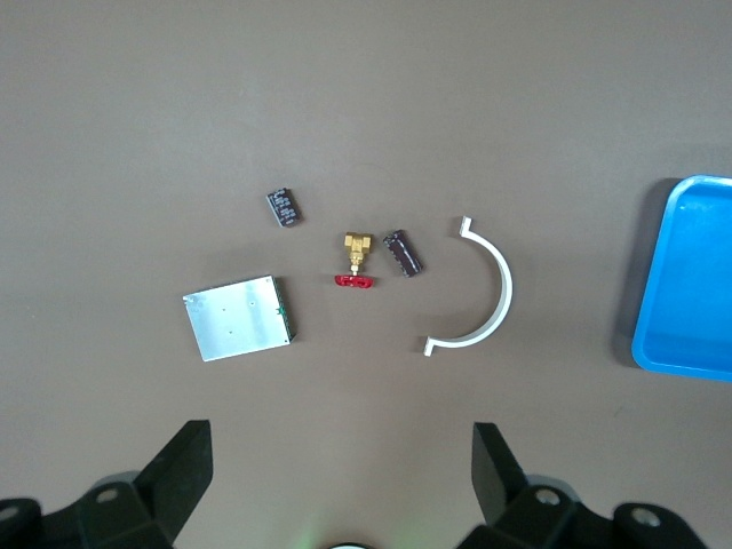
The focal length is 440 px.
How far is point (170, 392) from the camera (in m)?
0.674
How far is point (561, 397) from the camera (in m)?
0.643
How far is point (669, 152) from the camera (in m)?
0.572
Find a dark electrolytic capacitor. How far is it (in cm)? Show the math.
Position in the image: (397, 243)
Edge pixels: (392, 233), (414, 275)
Apparent span = √((414 - 392)² + (275 - 233)²) = 47 px
Real span ≈ 6.3 cm
Distance from the camera = focal length × real span / apparent span = 440 × 6.3 / 47 = 59.0 cm
